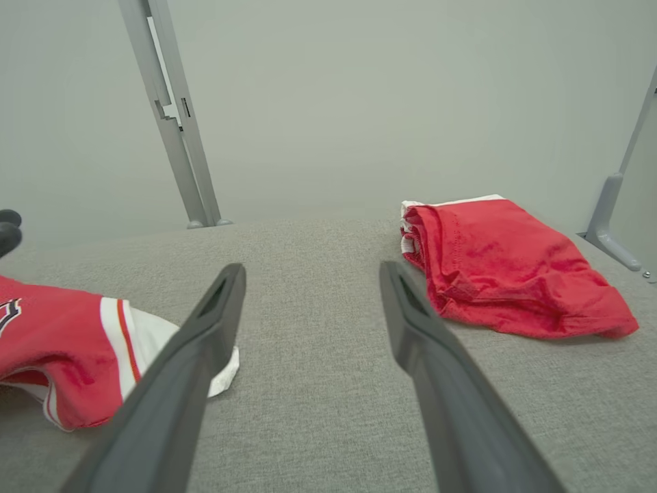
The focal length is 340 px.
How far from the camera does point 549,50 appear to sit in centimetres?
66.1

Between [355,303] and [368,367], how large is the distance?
0.216ft

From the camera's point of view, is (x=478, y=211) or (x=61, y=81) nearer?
(x=478, y=211)

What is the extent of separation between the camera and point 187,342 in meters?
0.075

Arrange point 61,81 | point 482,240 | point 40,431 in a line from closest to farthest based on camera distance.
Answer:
1. point 40,431
2. point 482,240
3. point 61,81

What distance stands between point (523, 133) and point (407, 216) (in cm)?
55.1

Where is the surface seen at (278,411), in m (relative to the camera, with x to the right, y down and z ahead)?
(-0.032, 0.108, 0.219)

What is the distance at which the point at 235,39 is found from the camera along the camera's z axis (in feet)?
1.903

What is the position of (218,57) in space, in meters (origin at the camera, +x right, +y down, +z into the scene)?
(-0.197, -0.340, 0.591)

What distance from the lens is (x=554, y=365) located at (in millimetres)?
242

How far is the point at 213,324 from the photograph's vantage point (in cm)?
8.0

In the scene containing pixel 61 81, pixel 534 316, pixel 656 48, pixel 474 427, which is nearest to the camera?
pixel 474 427

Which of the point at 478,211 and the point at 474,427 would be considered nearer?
the point at 474,427

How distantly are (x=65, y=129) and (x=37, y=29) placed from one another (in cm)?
17.4

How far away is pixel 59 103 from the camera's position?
598mm

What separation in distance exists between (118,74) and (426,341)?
73.6 centimetres

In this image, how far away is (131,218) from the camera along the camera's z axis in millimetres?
734

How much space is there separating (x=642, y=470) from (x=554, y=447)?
0.043 meters

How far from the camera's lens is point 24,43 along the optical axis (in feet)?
1.771

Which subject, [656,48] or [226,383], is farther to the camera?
[656,48]

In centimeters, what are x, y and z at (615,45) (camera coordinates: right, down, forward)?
(55.2, -38.7, 67.0)

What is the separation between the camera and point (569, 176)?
0.807m
